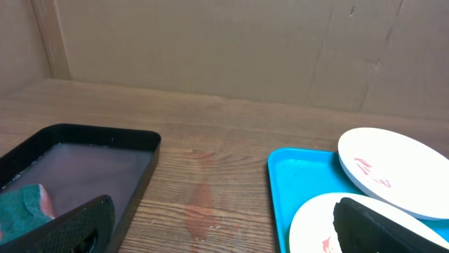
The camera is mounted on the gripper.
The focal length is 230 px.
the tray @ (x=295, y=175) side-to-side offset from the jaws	right: 11.3 centimeters
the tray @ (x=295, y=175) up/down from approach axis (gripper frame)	down: 15.8 centimeters
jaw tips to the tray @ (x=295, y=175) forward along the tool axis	22.4 centimeters
